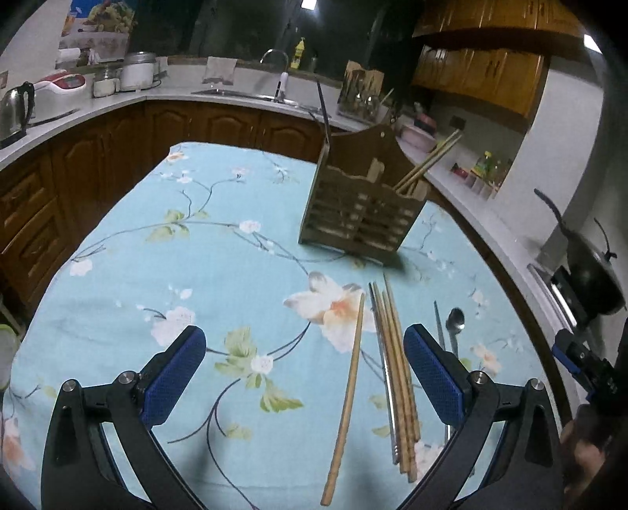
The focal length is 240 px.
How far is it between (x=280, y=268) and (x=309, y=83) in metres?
1.680

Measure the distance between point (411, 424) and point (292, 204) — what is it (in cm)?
36.5

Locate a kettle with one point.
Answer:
[15, 114]

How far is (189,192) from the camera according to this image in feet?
1.180

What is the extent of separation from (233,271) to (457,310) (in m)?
0.304

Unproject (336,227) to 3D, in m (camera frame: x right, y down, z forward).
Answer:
(0.045, -0.040, 0.318)

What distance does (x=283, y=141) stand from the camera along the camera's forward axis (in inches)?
47.29

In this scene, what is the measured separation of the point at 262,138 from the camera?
118.2 cm

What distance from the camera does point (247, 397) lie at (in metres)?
0.166

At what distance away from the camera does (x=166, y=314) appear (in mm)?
197

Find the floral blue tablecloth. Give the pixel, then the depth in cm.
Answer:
[196,255], 26.4 cm

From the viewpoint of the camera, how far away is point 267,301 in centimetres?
24.7

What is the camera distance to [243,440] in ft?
0.454

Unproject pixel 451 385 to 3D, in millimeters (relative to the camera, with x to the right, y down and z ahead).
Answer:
(51, 43, 62)

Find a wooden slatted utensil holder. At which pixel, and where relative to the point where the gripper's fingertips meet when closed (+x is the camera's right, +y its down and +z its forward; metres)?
(362, 195), offset (0.075, -0.110, 0.154)

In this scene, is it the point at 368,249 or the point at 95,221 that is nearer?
the point at 368,249

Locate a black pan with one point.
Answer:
(592, 270)

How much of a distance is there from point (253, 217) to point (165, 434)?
0.986 feet

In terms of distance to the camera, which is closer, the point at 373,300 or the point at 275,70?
the point at 373,300

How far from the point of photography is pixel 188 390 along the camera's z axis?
154 mm
